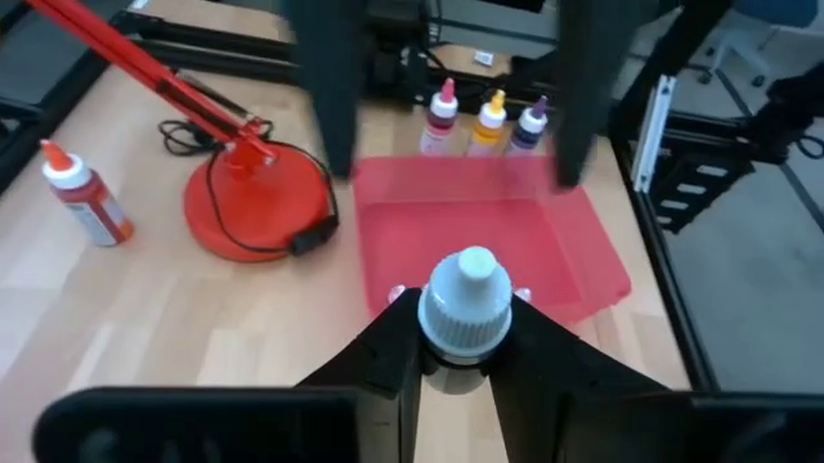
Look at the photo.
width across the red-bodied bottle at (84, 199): 0.036 m.
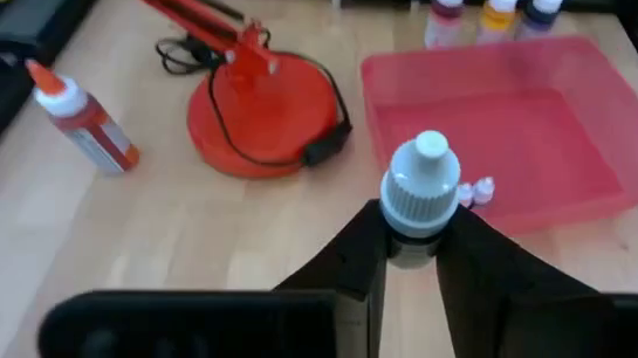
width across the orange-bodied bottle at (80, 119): 0.035 m.
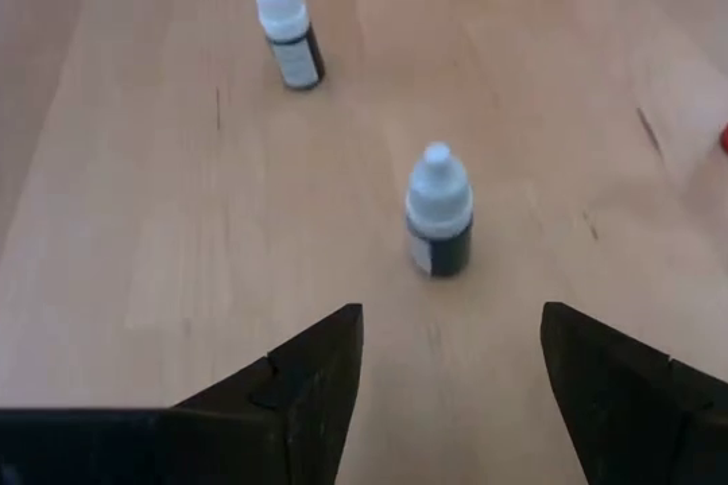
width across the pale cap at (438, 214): 0.016 m.
